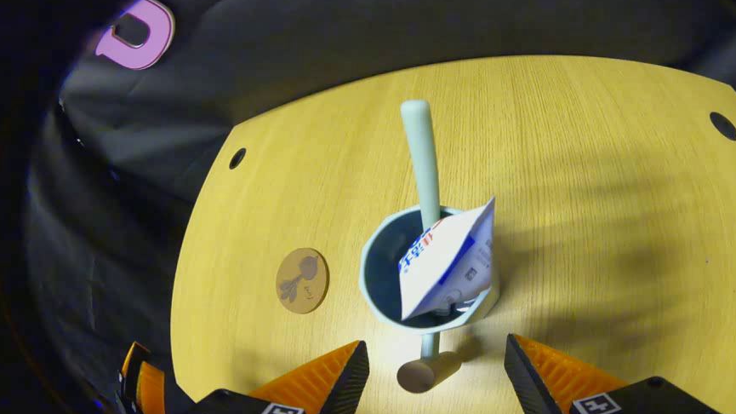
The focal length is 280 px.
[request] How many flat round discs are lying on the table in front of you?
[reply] There is one flat round disc on the table.
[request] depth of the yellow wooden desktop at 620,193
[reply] 16.9 centimetres
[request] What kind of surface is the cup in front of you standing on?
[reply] It is standing on a light wooden tabletop with visible grain.
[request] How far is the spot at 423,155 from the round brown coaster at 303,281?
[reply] 23.8 centimetres
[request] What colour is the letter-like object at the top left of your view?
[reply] It is light purple.
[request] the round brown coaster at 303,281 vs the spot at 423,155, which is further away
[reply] The round brown coaster
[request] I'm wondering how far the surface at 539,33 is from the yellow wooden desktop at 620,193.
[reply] 27.8 centimetres
